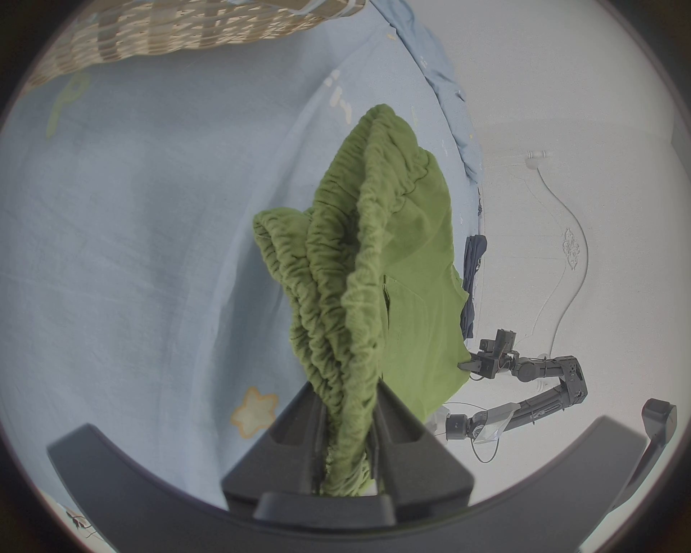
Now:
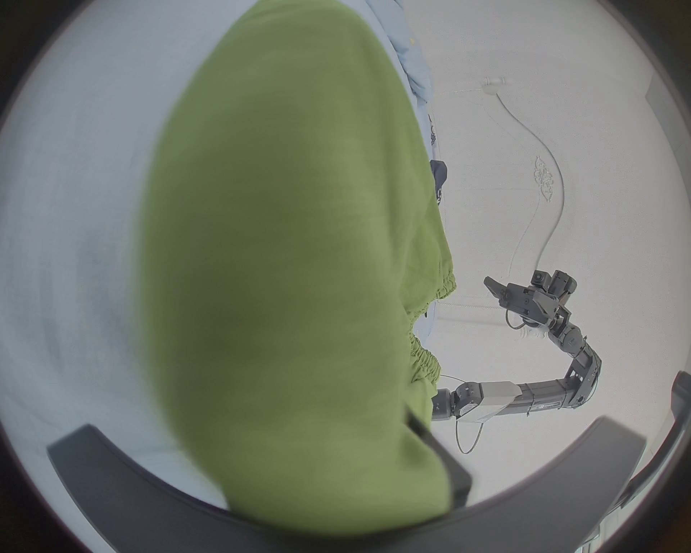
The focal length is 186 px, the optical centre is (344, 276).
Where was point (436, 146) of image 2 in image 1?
[481, 217]
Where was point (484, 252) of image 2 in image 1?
[511, 313]
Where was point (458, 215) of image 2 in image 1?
[493, 278]
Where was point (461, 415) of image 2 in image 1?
[475, 436]
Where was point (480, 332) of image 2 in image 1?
[500, 382]
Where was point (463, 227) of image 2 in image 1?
[496, 290]
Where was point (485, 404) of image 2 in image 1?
[490, 423]
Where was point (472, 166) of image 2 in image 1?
[509, 237]
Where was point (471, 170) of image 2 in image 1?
[508, 241]
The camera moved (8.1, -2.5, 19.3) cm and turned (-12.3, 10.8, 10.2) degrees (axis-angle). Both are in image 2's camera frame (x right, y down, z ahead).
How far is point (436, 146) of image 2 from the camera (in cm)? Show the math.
In image 1: (481, 217)
Lens distortion: too large to triangulate
Estimated depth ≈ 78.6 cm
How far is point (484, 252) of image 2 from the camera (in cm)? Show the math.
In image 1: (511, 313)
Lens distortion: too large to triangulate
Estimated depth ≈ 69.8 cm
